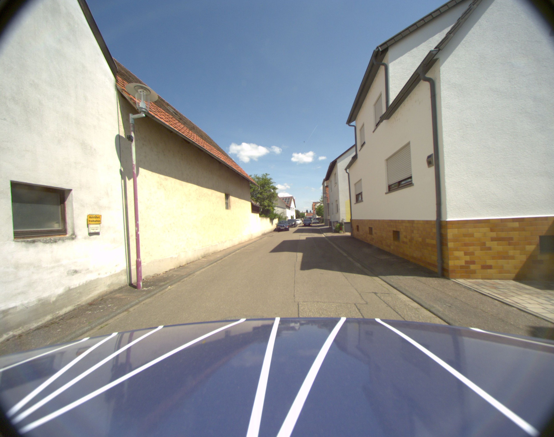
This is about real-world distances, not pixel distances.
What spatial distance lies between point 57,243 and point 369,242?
10995mm

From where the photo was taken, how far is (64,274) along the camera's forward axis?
3.62 m

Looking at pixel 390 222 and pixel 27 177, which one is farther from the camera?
pixel 390 222

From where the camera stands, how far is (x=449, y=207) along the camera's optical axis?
4.22m

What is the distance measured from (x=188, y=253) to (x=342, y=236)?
1211 cm

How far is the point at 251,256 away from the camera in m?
9.27

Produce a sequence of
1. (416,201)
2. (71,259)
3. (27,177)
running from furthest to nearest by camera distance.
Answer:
(416,201)
(71,259)
(27,177)

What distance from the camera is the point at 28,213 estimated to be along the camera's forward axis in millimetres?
3286

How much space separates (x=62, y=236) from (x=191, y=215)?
438cm

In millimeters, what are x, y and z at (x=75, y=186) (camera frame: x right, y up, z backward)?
(-4078, 687, -3912)

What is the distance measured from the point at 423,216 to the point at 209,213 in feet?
27.6

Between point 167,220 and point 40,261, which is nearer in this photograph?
point 40,261

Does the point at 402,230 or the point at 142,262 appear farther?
the point at 402,230

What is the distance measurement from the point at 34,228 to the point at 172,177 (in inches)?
156

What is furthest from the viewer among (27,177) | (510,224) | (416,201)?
(416,201)

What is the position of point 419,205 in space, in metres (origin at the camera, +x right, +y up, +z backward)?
(3.90, 0.41, -5.39)

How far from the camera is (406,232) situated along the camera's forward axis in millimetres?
6122

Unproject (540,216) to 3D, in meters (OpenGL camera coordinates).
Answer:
(5.33, 0.09, -3.95)

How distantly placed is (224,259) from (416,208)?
7.72 m

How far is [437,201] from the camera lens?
4.66 metres

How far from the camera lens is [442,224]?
4442 millimetres

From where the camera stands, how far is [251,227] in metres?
16.3

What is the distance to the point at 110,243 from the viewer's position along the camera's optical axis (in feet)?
15.3
